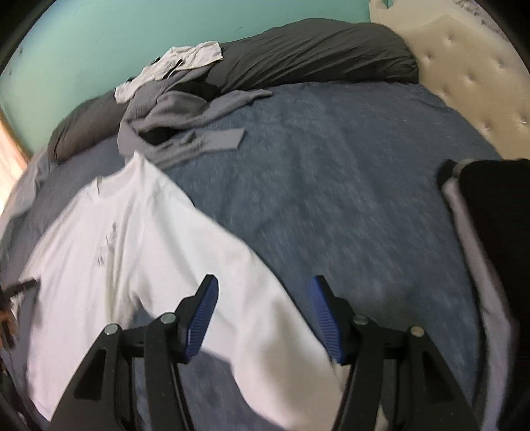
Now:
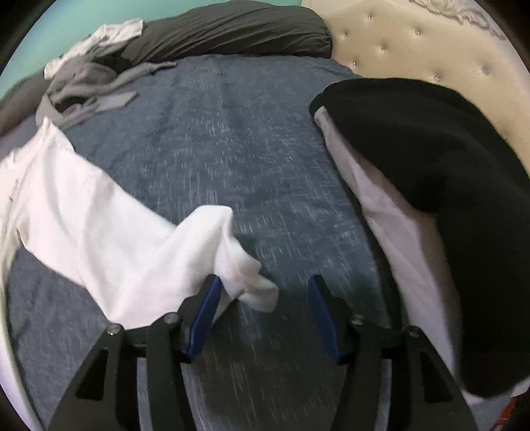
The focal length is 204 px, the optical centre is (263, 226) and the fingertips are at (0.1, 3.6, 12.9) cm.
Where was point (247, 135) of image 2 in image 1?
[393, 212]
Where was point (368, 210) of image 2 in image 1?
[485, 307]
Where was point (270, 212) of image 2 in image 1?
[422, 301]
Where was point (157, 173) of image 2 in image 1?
[317, 255]
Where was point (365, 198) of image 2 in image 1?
[485, 299]
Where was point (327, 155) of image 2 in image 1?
[455, 237]
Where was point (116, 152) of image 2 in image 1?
[257, 220]
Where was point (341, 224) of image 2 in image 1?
[464, 311]
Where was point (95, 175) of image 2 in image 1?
[242, 250]
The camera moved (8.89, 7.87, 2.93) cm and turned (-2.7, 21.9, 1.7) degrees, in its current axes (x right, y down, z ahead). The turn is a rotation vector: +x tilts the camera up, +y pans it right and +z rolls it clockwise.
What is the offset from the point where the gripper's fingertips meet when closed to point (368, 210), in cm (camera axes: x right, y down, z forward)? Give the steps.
Match in image 1: (485, 307)
Lens distortion: too large to triangulate
Depth ≈ 14.3 cm
Right of the camera ≈ 8.1 cm
Down from the camera ≈ -1.3 cm
From the fingertips = (right, down, depth) - fingertips = (8.1, -1.3, 14.3) - (0.1, 3.6, 12.9) = (8.0, -4.9, 1.4) cm
If I closed now, would that point be between the fingertips? no
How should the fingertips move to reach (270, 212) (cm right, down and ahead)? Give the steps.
Match in image 1: (422, 301)
Lens distortion: too large to triangulate
Depth ≈ 17.2 cm
Right of the camera = (x - centre x) * depth / focal length = (270 - 263) * 17.2 / 204 = 0.6 cm
Down from the camera = (y - centre y) * depth / focal length = (212 - 226) * 17.2 / 204 = -1.2 cm
From the fingertips = (right, down, depth) - fingertips = (0.6, -1.2, 17.2) - (0.1, 3.6, 12.9) = (0.5, -4.8, 4.3) cm
If I closed now, would that point be between the fingertips? no
